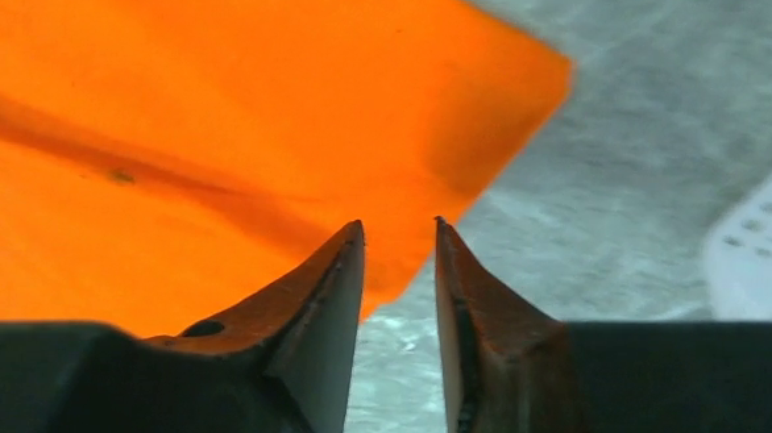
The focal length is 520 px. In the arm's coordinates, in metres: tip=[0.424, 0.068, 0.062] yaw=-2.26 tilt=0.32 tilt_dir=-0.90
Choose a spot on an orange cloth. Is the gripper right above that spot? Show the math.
Orange cloth: at (223, 83)
Spot straight below the gripper: (394, 153)
Offset right in the picture ≈ -0.055 m
Offset up in the picture ≈ 0.029 m
Picture right, in the arm's axes = (cos(yaw), sin(yaw)) = (cos(-2.26), sin(-2.26)) = (-0.636, -0.772)
Picture up, in the arm's axes = (-sin(yaw), cos(yaw)) = (0.772, -0.636)
Move = offset right * picture right + offset up * picture up = -0.055 * (-0.636, -0.772) + 0.029 * (0.772, -0.636) = (0.057, 0.024) m
New position = tip + move = (0.424, 0.068) + (0.057, 0.024) = (0.481, 0.092) m
Length of the move = sqrt(0.057^2 + 0.024^2) = 0.062 m
Lined up (within 0.02 m)? 0.062 >= 0.02, so no
